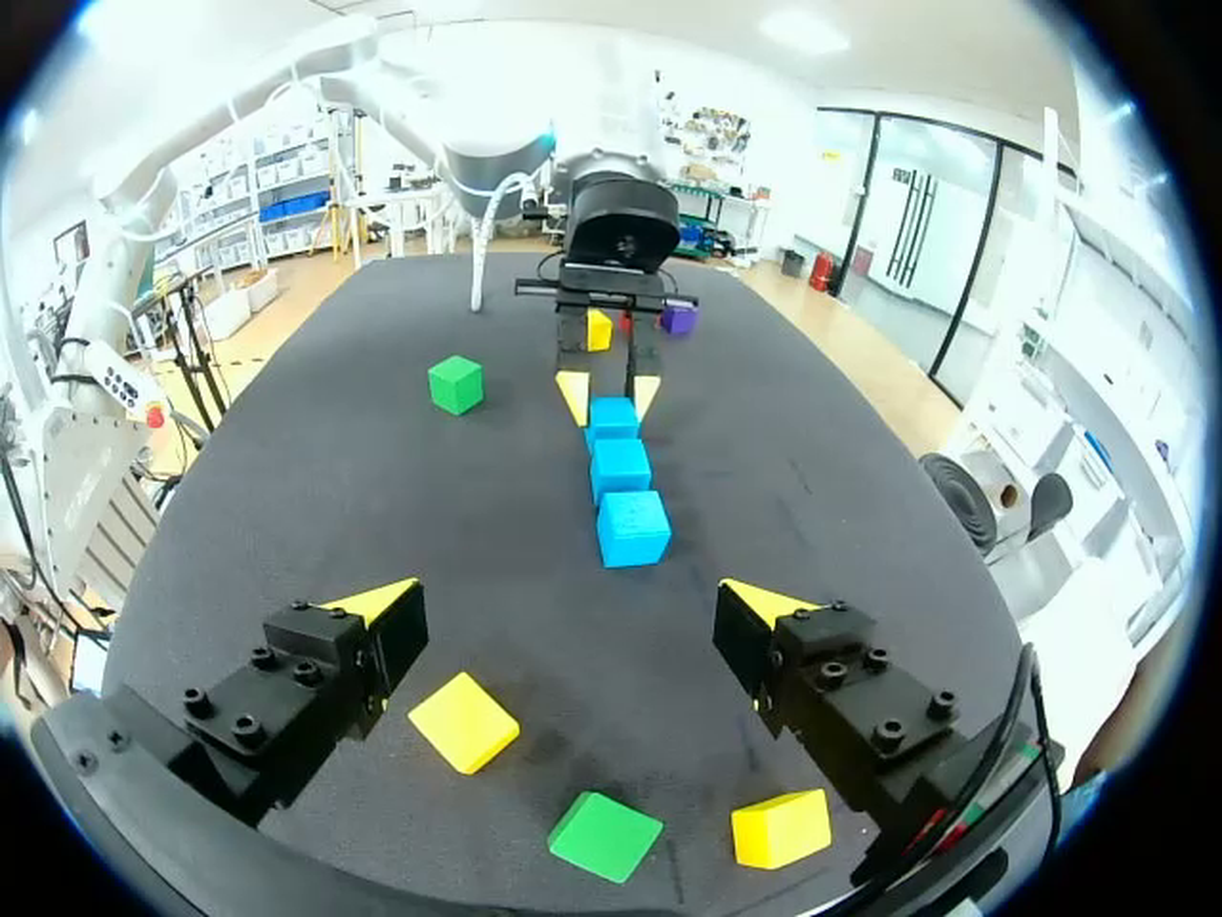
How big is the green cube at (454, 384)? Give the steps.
True size ≈ 3.9 cm
Endpoints: (430, 384), (482, 384)
Size in pixels = 482 − 430 = 52 px
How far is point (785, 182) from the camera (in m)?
3.650
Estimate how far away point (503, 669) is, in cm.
16.1
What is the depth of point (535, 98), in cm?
27.4
